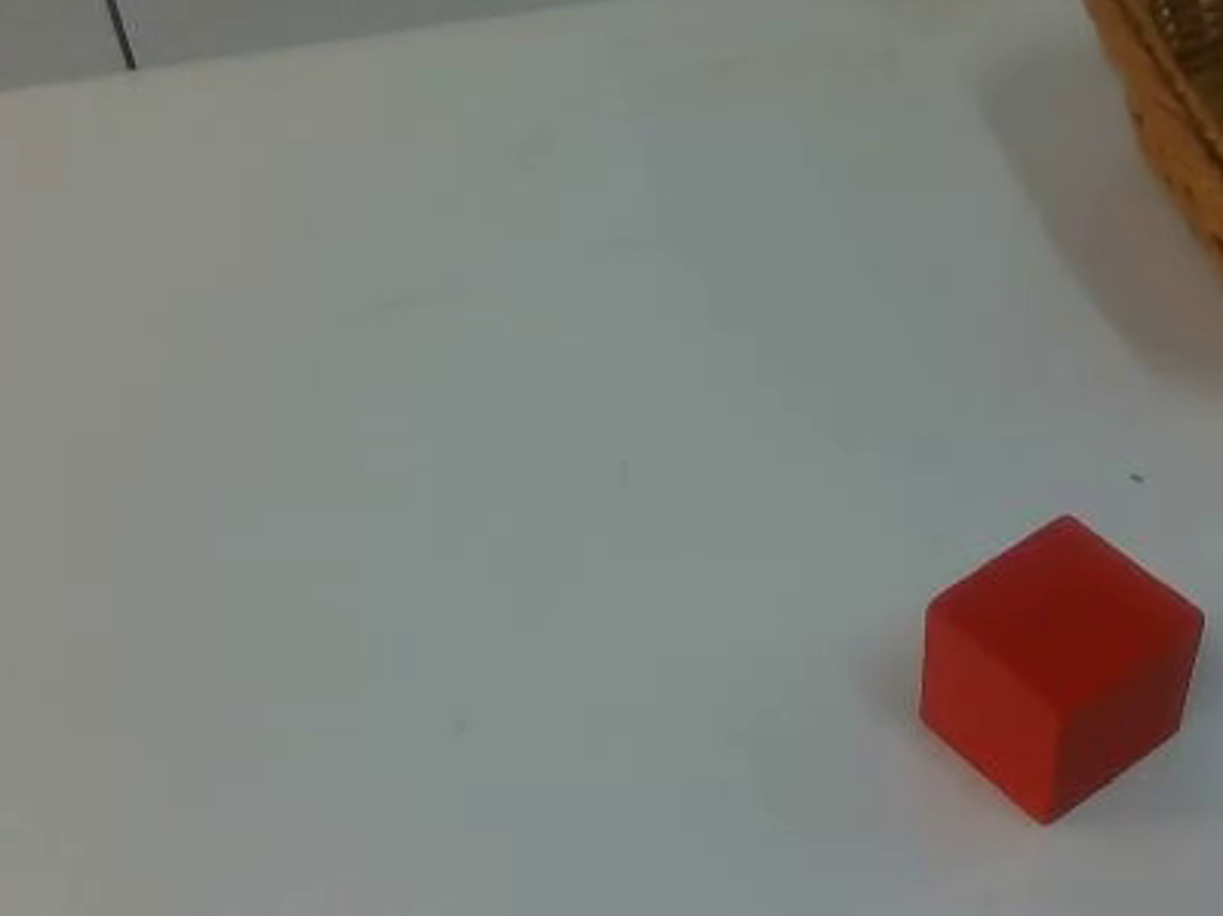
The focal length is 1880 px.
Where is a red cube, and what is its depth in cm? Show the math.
Location: (1058, 650)
Edges: (971, 760), (1140, 569)
Size in pixels = sqrt((1140 - 971)**2 + (760 - 569)**2) = 255 px
Actual size ~ 6.4 cm
Distance from the camera = focal length * actual size / size in pixels = 1880 * 6.4 / 255 = 47.2 cm
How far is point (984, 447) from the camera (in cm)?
57.0
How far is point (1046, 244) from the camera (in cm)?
63.1
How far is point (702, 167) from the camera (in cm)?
67.0
